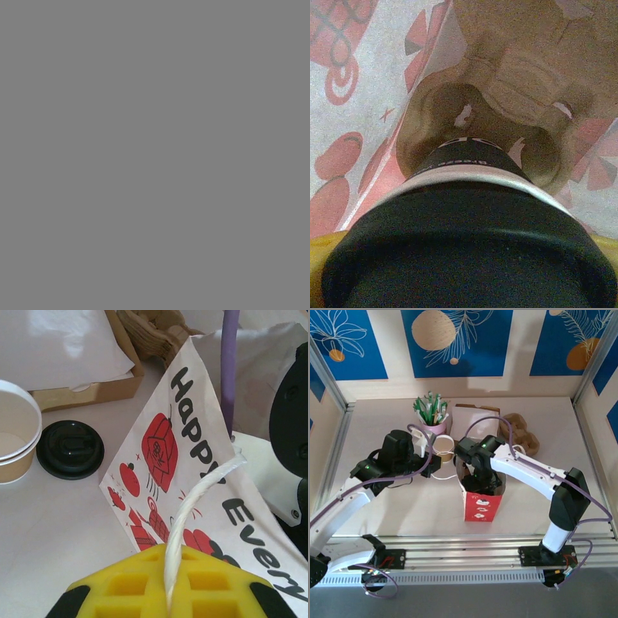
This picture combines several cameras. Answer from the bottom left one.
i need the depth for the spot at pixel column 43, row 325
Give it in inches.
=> 14.8 inches.
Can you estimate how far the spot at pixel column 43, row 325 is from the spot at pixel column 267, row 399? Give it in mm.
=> It's about 339 millimeters.
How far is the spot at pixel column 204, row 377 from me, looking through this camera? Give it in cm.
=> I'd estimate 12.9 centimeters.
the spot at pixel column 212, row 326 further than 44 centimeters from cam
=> yes
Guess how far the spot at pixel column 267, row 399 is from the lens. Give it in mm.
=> It's about 225 millimeters away.
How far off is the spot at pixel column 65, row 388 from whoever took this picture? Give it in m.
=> I'd say 0.333 meters.
